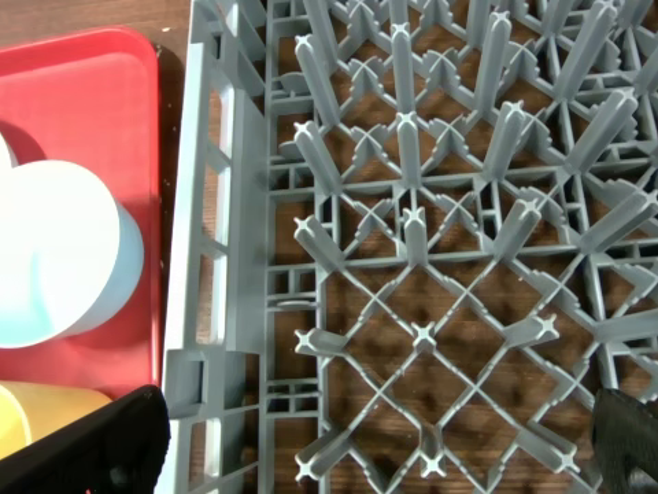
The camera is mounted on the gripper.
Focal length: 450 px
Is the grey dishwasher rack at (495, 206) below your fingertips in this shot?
no
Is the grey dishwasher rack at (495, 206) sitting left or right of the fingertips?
right
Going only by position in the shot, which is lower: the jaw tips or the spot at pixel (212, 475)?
the spot at pixel (212, 475)
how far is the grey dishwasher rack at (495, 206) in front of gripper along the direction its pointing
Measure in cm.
19.5 cm
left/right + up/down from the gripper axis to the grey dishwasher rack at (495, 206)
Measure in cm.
7.2 cm to the right, 2.3 cm down
